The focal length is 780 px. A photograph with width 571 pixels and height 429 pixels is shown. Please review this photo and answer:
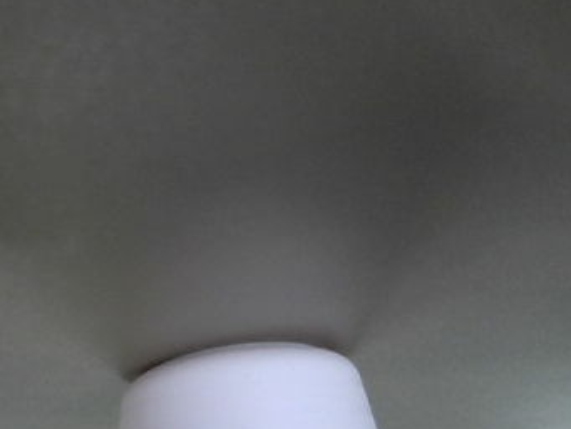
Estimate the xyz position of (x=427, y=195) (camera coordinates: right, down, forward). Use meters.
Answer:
(0.020, -0.003, 0.114)

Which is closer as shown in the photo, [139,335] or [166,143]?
[166,143]

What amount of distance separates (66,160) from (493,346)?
145mm

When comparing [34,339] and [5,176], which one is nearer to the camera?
[5,176]

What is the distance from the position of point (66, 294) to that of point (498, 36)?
0.270ft

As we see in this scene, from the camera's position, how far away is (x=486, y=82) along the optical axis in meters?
0.09

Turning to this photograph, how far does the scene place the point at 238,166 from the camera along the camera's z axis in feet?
0.32

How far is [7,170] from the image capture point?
0.300ft

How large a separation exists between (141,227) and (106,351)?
0.213 ft

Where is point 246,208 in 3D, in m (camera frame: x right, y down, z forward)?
(-0.005, -0.001, 0.110)

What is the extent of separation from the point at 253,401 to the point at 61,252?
62 millimetres

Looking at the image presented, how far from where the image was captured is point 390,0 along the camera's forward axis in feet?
0.24

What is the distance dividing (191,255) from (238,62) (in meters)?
0.05

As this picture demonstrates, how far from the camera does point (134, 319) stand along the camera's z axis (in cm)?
14.8

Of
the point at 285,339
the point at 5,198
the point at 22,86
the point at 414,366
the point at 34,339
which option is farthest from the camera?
the point at 414,366

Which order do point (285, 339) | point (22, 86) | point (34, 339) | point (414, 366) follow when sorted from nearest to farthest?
point (22, 86)
point (34, 339)
point (285, 339)
point (414, 366)

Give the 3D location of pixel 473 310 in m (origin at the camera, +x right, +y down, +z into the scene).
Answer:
(0.041, 0.021, 0.173)

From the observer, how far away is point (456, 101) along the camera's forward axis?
0.302 feet

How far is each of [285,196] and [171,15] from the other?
1.62 inches

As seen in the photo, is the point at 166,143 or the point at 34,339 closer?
the point at 166,143

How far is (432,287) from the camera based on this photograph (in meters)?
0.15

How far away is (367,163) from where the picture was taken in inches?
4.04

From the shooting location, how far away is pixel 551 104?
96 millimetres
